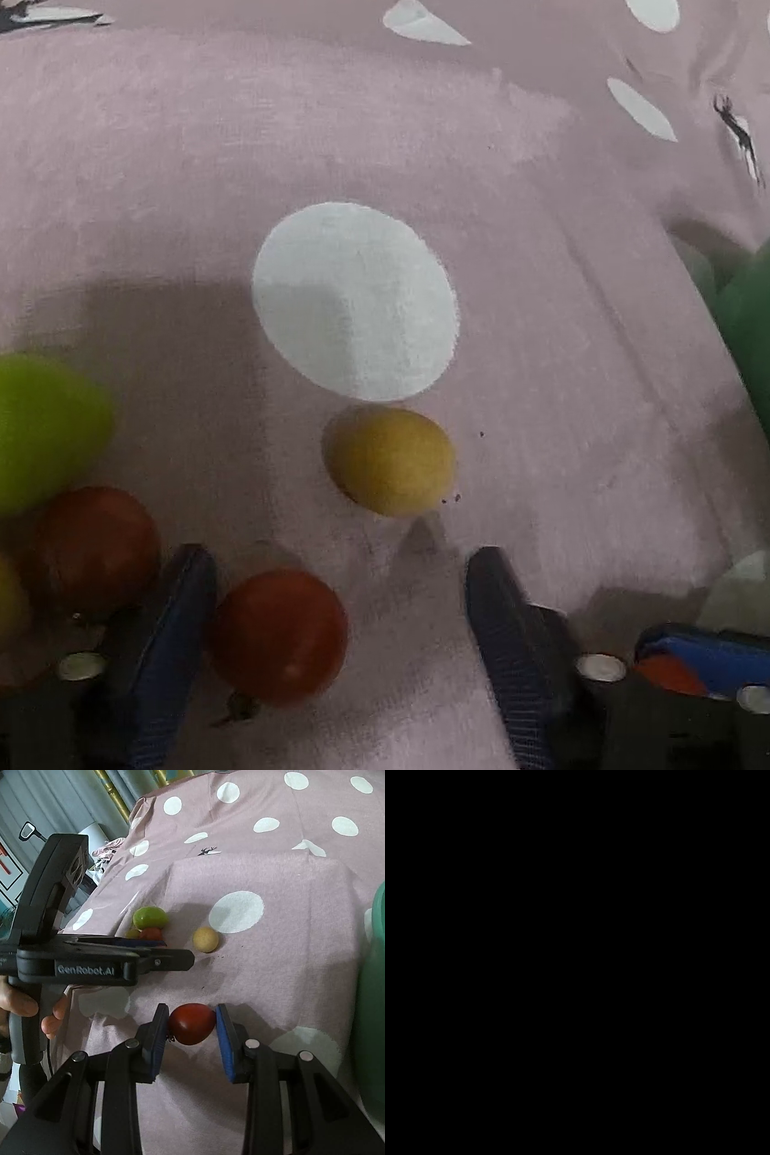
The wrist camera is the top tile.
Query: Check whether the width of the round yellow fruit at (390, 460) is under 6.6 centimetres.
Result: yes
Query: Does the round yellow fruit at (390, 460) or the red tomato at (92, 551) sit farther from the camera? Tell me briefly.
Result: It's the round yellow fruit.
